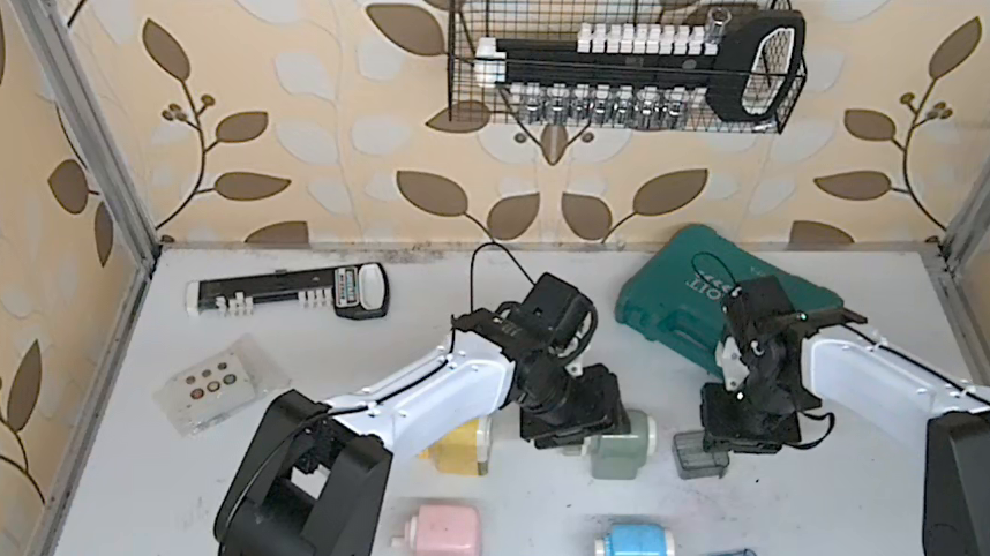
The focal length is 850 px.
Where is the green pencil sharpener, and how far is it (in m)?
(616, 457), 0.956 m
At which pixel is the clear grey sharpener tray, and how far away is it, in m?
(692, 463), 1.000 m
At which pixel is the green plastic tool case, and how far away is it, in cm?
(696, 286), 111.3 cm
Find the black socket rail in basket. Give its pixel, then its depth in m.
(747, 65), 0.850 m
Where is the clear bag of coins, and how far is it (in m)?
(242, 373), 1.058 m
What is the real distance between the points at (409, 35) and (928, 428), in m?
0.720
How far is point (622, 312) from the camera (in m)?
1.113
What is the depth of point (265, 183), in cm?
118.0
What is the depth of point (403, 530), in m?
0.885
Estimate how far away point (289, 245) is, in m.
1.251
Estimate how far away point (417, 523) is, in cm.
88.0
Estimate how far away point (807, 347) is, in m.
0.717
